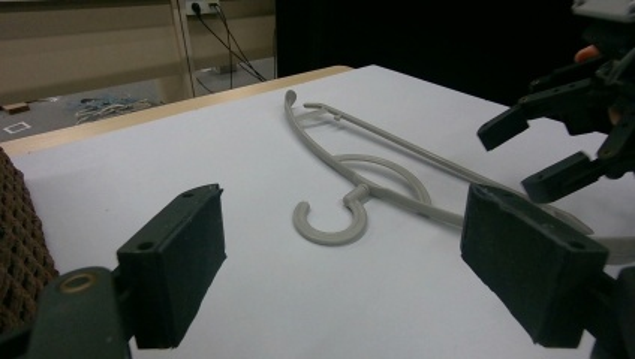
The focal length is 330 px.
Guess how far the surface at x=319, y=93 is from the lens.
The depth is 53.7 cm.
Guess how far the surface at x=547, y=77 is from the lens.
The depth is 26.8 cm.
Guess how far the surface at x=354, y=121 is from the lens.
The depth is 42.2 cm.
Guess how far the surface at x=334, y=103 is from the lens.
The depth is 50.3 cm.
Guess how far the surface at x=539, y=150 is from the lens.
The depth is 40.4 cm.
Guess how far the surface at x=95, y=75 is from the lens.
The depth is 136.0 cm.
